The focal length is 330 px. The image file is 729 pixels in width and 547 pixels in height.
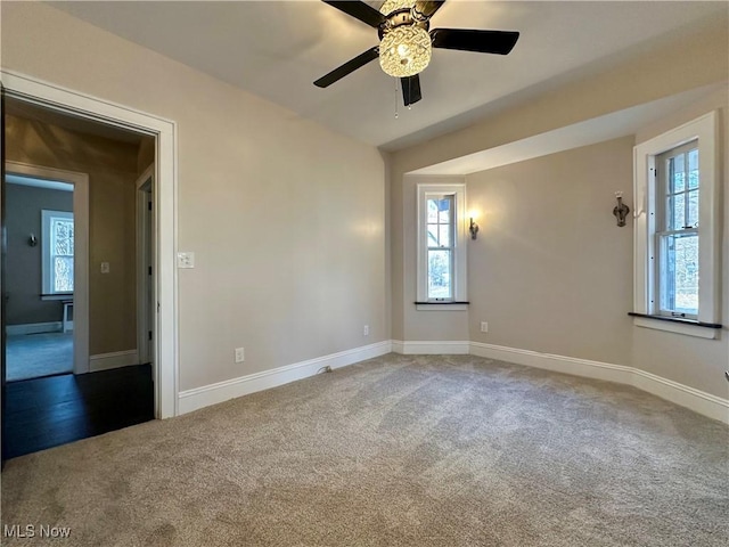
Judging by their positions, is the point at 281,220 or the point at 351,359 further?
the point at 351,359

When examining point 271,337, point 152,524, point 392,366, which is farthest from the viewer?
point 392,366

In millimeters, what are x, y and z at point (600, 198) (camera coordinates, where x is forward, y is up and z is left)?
(3373, 755, -2391)

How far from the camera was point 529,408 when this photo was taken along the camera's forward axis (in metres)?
2.66

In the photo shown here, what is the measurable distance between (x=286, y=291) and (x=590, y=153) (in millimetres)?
3414

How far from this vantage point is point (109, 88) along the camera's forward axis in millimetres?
2281

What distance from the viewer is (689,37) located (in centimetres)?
228

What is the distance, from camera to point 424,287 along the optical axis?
446 centimetres

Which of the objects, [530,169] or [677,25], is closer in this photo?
[677,25]

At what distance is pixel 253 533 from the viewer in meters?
1.40

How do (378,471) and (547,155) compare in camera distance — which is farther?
(547,155)

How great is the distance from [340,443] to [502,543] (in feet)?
3.48

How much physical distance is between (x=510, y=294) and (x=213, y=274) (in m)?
3.31

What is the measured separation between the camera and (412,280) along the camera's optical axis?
14.7ft

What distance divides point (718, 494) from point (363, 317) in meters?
3.14

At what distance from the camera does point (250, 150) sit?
304cm

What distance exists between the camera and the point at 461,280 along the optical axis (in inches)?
174

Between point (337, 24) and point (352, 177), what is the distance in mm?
1953

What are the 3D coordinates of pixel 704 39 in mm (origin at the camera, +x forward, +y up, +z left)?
(2262, 1588, -2306)

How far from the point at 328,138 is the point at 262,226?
136 cm

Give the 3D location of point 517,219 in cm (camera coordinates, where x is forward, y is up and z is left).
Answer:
(398, 65, -183)

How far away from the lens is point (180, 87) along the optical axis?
2.62 meters

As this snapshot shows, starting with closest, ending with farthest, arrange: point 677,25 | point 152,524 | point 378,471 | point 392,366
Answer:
point 152,524 → point 378,471 → point 677,25 → point 392,366
